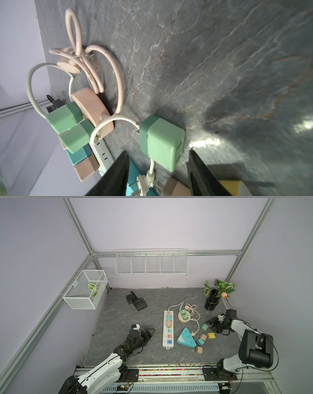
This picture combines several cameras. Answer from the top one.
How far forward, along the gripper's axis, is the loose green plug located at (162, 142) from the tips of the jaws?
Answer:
1.3 centimeters
